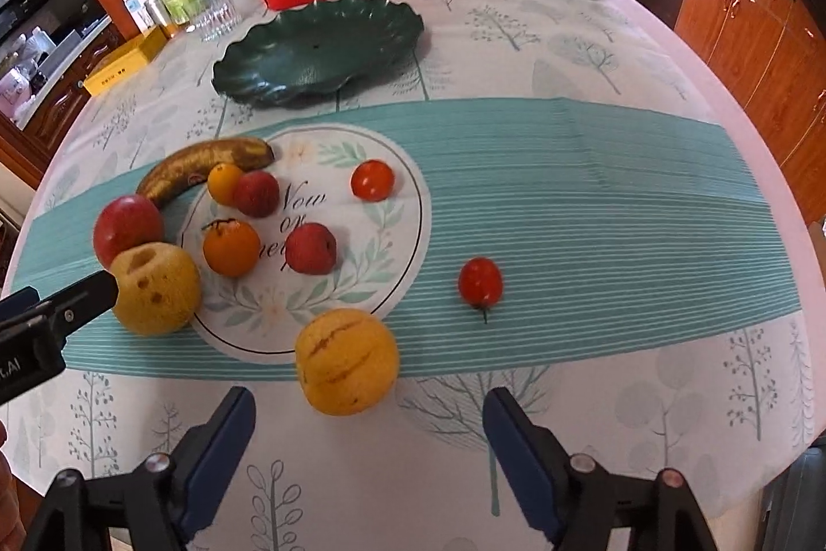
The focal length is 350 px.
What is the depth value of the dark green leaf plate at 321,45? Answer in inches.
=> 13 inches
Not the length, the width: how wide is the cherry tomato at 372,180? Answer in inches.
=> 1 inch
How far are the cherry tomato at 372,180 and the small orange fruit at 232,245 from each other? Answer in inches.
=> 4 inches
